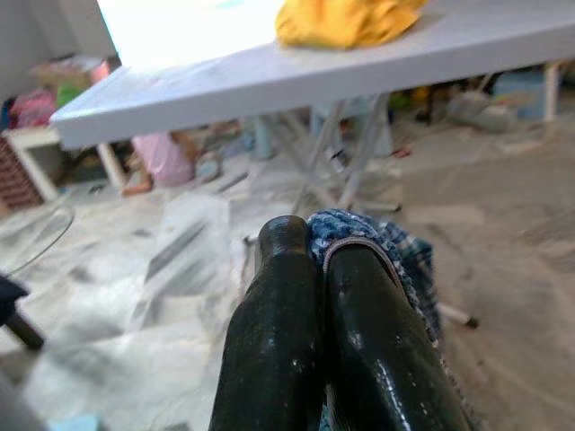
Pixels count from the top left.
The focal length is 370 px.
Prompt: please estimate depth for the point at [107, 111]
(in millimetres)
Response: 445

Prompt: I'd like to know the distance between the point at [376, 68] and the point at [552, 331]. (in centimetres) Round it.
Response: 84

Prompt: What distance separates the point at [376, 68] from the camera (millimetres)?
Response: 432

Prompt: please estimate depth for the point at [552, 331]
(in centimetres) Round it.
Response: 89

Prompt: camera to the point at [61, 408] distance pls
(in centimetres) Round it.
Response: 94

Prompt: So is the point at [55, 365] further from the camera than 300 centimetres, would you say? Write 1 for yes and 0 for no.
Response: 0

